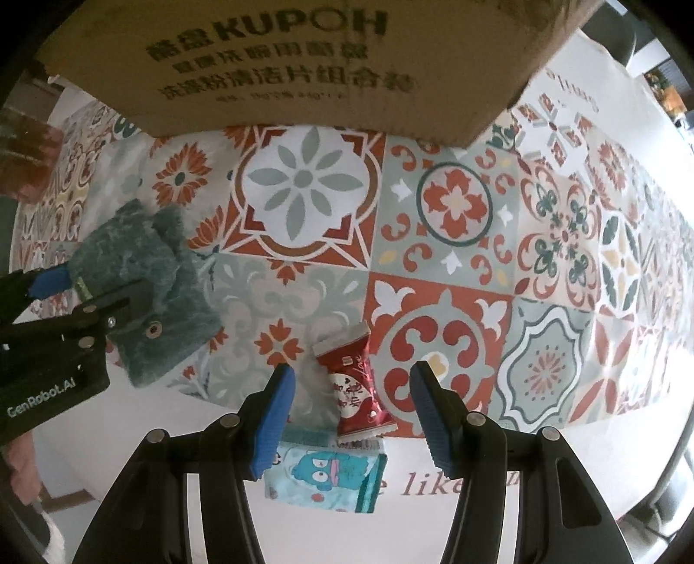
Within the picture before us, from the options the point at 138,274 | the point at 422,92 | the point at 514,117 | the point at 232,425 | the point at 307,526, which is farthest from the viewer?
the point at 307,526

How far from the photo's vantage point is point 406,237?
14.7cm

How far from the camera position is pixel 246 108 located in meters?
0.12

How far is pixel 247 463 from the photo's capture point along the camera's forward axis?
2.39 inches

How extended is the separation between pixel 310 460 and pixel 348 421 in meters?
0.03

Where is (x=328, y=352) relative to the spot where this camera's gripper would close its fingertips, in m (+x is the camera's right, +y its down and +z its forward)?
(-0.013, -0.007, 0.013)

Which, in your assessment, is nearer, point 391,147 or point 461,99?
point 461,99

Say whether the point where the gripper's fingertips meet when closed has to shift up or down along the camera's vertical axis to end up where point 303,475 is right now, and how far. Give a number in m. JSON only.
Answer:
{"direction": "down", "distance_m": 0.064}

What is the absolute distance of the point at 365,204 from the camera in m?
0.15

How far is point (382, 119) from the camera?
124 mm

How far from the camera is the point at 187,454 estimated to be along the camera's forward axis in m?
0.06

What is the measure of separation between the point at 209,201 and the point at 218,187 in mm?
11

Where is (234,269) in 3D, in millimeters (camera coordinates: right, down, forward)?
(-69, -17, 149)

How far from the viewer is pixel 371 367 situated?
0.15 meters

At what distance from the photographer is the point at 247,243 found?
0.15m

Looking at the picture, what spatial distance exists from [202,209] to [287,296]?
8.2 cm

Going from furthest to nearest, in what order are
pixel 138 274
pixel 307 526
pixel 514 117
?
pixel 307 526 > pixel 514 117 > pixel 138 274

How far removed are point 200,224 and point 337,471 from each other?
0.560 ft

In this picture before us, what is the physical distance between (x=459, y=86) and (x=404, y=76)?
0.081 feet

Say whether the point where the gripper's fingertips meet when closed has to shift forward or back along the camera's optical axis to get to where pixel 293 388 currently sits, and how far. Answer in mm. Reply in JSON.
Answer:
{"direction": "back", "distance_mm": 18}

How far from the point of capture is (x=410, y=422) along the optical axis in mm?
153

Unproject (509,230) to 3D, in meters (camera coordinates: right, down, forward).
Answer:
(0.101, -0.044, 0.145)

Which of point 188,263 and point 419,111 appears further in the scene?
point 188,263

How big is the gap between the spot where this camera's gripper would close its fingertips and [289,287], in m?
0.06

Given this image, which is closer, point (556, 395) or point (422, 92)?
point (422, 92)

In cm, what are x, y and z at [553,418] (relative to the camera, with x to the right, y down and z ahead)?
(16.2, 9.5, 15.2)

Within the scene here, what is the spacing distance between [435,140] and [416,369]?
0.13 m
